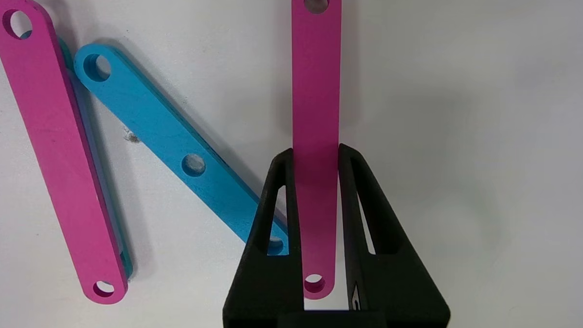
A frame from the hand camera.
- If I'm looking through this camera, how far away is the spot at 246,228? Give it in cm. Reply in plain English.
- 14.2 centimeters or so.
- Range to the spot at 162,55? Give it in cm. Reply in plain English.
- It's 12.3 centimeters away.
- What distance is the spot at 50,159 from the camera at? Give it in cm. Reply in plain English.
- Depth: 12.4 centimeters.
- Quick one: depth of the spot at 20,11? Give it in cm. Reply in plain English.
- About 11.8 centimeters.
